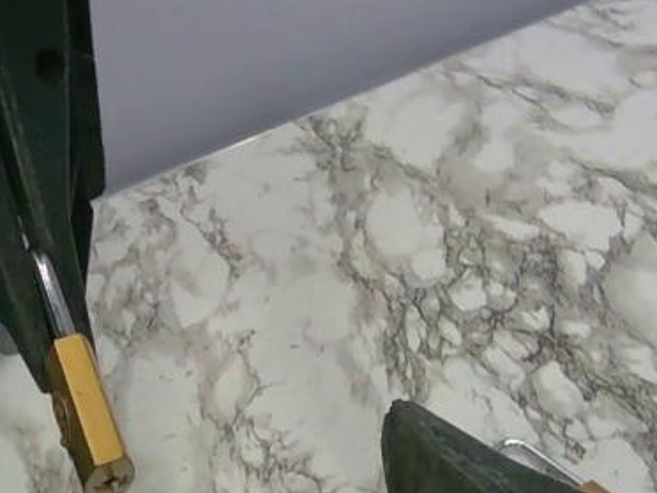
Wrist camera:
### Say the depth of pixel (34, 53). Roughly is fine. Answer in a sentence.
The camera is separated from pixel (34, 53) by 190mm.

### Tell me the distance from the camera to pixel (370, 410). Roughly is fine. Answer in a sentence.
The range from the camera to pixel (370, 410) is 466mm.

### When you look at this photo, can you tell me which of the two, pixel (82, 115) or pixel (133, 260), is positioned farther away from the camera that took it? Answer in a sentence.
Of pixel (82, 115) and pixel (133, 260), the camera is farther from pixel (133, 260).

### Please tell me whether pixel (30, 94) or pixel (631, 244) is farther from the camera. Answer in a sentence.
Checking pixel (30, 94) against pixel (631, 244), the farther from the camera turns out to be pixel (631, 244).

### Where along the depth axis is pixel (311, 244), counting from the camera? Roughly is fine. Answer in a sentence.
From where the picture was taken, pixel (311, 244) is about 597mm away.

